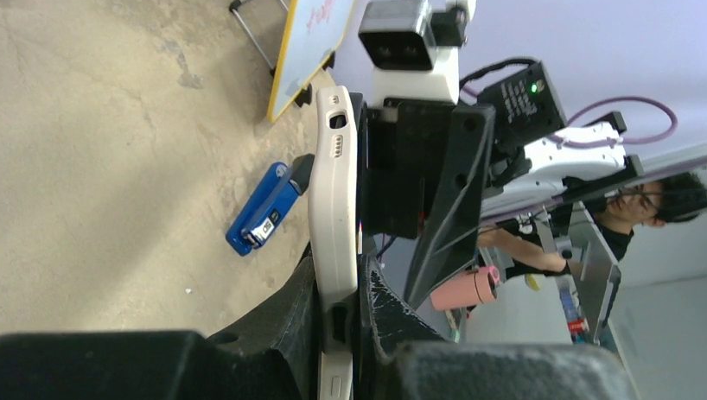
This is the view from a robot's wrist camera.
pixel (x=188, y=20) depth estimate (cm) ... 43.4
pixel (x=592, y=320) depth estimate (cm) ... 75.3
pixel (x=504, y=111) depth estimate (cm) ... 27.7
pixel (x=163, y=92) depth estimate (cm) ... 37.5
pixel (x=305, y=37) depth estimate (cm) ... 45.4
